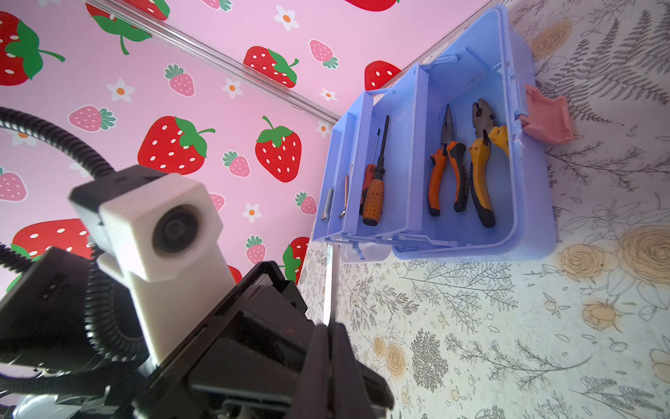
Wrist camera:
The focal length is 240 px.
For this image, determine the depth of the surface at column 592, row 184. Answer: about 21.0 centimeters
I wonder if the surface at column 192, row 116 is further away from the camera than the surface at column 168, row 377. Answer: yes
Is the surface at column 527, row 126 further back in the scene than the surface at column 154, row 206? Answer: yes
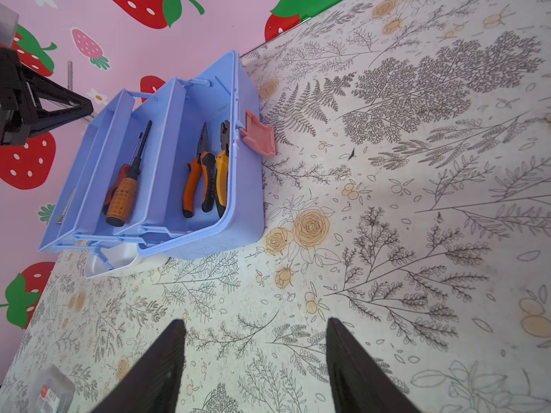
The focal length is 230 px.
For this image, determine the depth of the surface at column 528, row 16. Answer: about 21.8 centimeters
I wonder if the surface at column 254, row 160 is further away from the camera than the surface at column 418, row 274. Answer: yes
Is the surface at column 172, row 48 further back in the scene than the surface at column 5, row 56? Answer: yes
